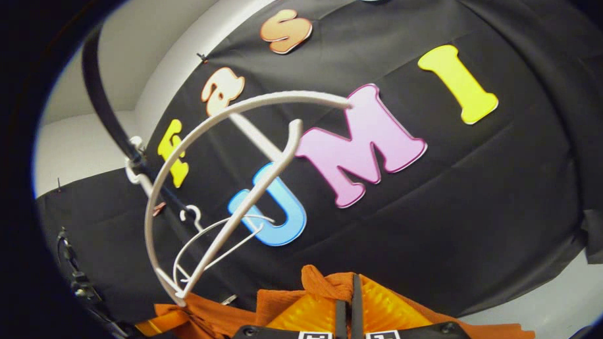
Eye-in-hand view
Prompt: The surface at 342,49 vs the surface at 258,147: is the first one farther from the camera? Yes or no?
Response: No

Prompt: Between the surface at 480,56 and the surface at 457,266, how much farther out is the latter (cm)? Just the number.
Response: 10.0

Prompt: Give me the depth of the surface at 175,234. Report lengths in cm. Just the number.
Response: 101.3

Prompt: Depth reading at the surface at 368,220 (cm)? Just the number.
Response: 58.9

